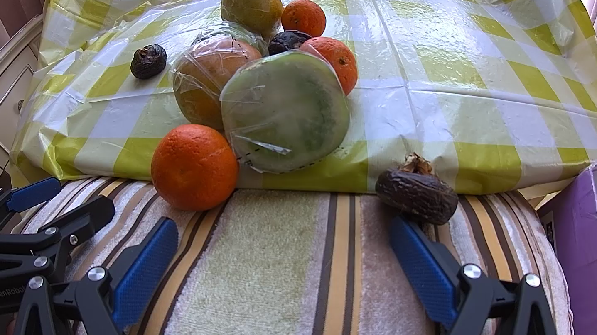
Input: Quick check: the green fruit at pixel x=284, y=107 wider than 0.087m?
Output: No
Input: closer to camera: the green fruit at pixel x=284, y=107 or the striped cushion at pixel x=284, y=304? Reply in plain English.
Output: The striped cushion, by the look of it.
